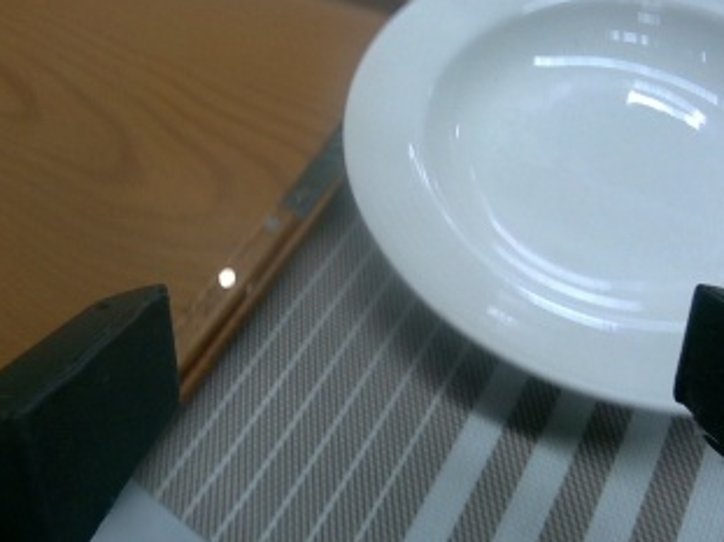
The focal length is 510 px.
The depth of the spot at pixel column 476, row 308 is 0.16 m.
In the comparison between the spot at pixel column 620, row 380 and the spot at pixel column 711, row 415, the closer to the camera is the spot at pixel column 711, row 415.
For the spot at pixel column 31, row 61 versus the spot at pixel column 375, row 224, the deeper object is the spot at pixel column 31, row 61.
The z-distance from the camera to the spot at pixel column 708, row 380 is 0.08 m.
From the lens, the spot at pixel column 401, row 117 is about 0.19 m away.
